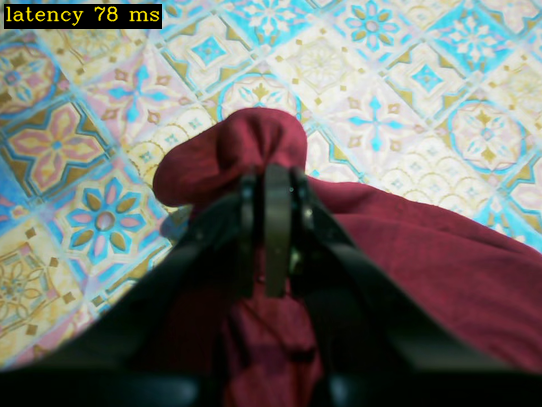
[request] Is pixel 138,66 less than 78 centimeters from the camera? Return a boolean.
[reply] true
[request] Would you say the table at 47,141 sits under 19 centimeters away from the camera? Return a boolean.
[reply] false
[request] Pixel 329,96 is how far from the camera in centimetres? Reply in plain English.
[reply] The z-distance from the camera to pixel 329,96 is 32.4 centimeters.
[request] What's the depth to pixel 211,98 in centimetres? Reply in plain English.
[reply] Pixel 211,98 has a depth from the camera of 31.4 centimeters.
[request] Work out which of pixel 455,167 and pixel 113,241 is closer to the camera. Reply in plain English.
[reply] Of the two, pixel 455,167 and pixel 113,241, the one nearest the camera is pixel 113,241.
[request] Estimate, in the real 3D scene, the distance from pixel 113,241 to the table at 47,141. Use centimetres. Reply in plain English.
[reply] A straight line from pixel 113,241 to the table at 47,141 would be 11.8 centimeters long.
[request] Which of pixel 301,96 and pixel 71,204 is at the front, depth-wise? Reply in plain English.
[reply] Of the two, pixel 301,96 and pixel 71,204, the one nearest the camera is pixel 71,204.
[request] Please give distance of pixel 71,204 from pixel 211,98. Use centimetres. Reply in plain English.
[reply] distance from pixel 71,204 to pixel 211,98 is roughly 16.4 centimeters
